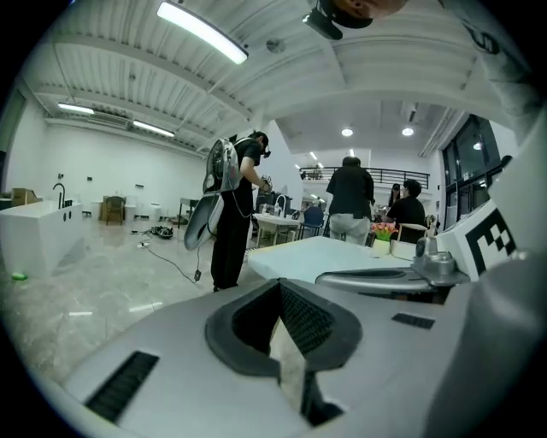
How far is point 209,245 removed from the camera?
7.667ft

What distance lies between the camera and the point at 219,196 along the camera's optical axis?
31.77 inches

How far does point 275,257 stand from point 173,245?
242.3 cm

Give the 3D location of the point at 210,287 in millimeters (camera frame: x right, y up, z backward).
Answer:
(-679, -744, -1152)

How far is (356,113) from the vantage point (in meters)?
4.152

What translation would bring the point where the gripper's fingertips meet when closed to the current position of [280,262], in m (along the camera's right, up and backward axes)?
(0.006, -0.089, -0.267)

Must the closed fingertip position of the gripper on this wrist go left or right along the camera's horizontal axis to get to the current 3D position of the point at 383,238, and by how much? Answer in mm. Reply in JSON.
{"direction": "right", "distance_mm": 629}

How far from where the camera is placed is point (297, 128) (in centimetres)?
636.6

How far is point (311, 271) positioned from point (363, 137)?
313.15 inches

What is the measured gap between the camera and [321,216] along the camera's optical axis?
2.600 meters

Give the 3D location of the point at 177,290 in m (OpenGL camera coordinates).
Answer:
(-0.935, -0.712, -0.941)

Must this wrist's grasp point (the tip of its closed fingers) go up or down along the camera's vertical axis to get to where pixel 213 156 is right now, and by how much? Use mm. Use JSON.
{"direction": "up", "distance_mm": 530}

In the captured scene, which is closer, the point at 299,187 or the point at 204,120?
the point at 204,120

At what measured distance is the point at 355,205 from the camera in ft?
3.274

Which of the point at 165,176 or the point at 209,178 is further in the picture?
the point at 165,176

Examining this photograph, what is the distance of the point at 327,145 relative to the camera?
22.983 feet

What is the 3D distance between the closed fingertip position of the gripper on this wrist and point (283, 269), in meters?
0.234

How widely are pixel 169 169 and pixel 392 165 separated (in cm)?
966.1

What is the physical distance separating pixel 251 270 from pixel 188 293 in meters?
0.896

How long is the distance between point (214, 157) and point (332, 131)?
7.167m

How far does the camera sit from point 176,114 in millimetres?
2168

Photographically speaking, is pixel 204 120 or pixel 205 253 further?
pixel 204 120

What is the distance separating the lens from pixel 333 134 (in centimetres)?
600.9

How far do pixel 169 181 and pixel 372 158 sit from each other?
9.138m

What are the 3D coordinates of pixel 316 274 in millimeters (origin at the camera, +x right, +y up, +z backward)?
(110, -160, -324)

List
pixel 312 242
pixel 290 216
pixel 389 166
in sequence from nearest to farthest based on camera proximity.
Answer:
pixel 312 242 < pixel 290 216 < pixel 389 166

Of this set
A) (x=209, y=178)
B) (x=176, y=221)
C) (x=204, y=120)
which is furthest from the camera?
(x=176, y=221)
